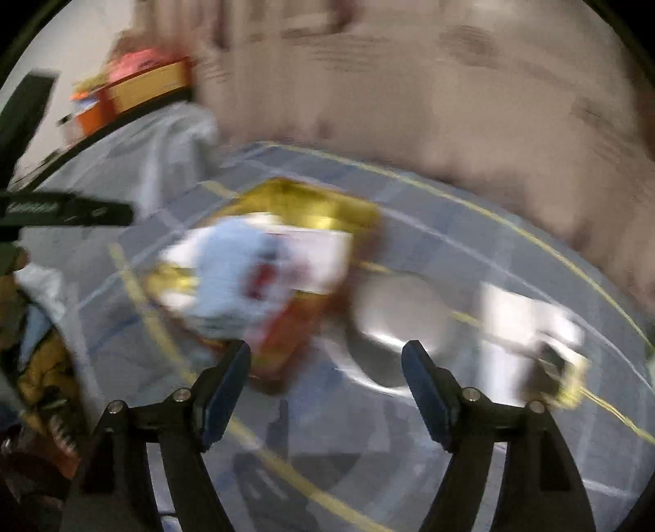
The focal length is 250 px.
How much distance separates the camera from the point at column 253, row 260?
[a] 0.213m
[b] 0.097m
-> a
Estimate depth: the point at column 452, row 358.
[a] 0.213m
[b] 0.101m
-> a
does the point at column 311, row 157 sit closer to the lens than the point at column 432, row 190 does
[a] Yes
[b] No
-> b
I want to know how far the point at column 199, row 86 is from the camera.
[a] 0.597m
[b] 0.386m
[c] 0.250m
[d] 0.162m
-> a
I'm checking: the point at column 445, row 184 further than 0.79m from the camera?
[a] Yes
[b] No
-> b
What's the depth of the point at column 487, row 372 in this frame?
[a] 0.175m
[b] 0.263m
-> a
